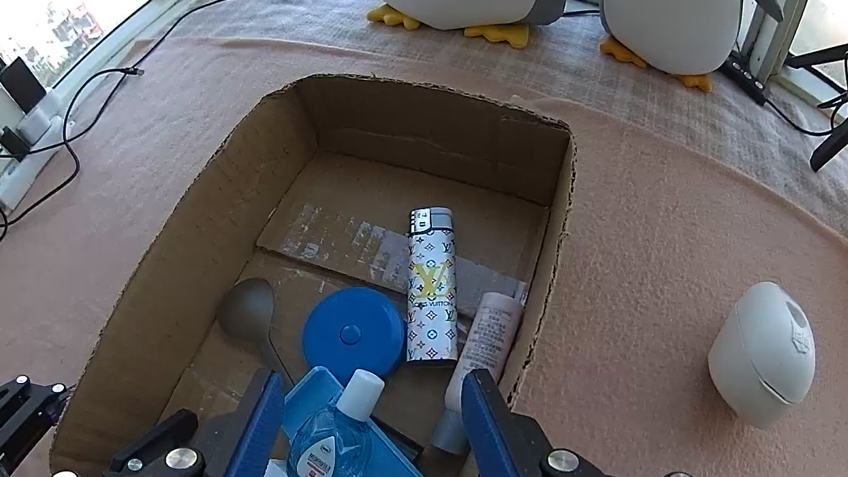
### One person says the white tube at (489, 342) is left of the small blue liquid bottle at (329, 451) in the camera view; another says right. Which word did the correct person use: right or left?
right

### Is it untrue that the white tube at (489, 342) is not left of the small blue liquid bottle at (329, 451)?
no

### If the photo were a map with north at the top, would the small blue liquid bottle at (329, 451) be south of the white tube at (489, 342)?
yes

